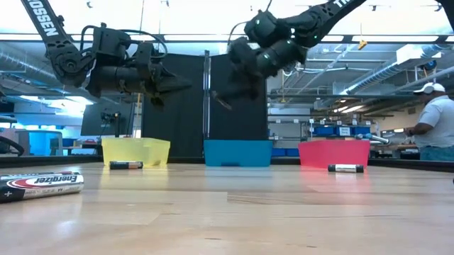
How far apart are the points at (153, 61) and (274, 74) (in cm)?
27.8
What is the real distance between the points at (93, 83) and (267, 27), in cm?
39.2
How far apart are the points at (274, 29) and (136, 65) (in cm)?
29.9
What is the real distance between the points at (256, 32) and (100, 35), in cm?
34.1
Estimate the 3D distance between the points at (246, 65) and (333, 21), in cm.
22.2
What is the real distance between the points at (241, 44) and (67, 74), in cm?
33.9
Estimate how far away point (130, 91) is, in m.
0.518
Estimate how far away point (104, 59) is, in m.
0.508
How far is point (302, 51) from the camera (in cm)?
49.2
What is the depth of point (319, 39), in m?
0.511
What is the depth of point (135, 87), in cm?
49.6
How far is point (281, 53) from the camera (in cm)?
48.9
